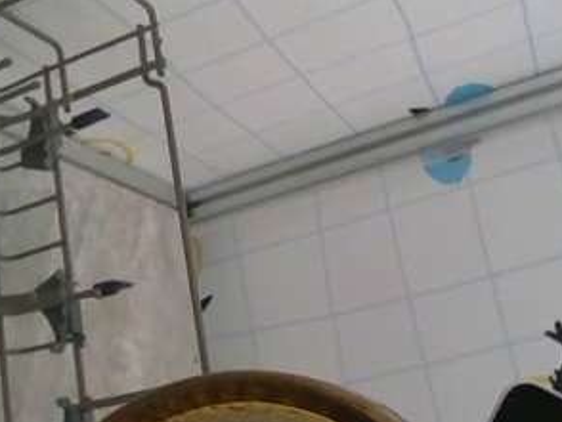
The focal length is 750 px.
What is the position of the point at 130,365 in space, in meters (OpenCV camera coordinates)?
(-0.125, 0.128, 0.612)

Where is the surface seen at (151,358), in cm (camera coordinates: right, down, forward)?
(-11.3, 12.8, 64.4)

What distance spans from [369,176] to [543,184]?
172mm

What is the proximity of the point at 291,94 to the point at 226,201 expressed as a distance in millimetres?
193

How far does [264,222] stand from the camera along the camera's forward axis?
2.723 ft

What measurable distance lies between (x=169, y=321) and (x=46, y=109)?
29.3 centimetres

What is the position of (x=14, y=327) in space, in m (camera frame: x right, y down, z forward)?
(-0.180, 0.079, 0.496)

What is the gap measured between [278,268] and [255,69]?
262 millimetres

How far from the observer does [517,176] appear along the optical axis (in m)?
0.735

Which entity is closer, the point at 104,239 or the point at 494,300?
the point at 104,239

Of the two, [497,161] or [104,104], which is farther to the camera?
[497,161]

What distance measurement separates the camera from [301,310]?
792mm

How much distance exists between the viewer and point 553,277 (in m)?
0.704

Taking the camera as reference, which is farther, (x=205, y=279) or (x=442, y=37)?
(x=205, y=279)

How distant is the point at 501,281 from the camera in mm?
721

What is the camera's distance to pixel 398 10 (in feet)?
1.893

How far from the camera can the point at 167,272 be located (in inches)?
28.10

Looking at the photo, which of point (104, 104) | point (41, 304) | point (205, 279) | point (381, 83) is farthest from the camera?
point (205, 279)

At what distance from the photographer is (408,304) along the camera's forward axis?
750 mm

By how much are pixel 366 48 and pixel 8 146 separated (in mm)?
298

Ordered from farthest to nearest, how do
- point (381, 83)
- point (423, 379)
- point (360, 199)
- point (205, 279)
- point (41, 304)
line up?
1. point (205, 279)
2. point (360, 199)
3. point (423, 379)
4. point (381, 83)
5. point (41, 304)

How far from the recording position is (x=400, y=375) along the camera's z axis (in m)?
0.738

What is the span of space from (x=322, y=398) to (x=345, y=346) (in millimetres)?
700
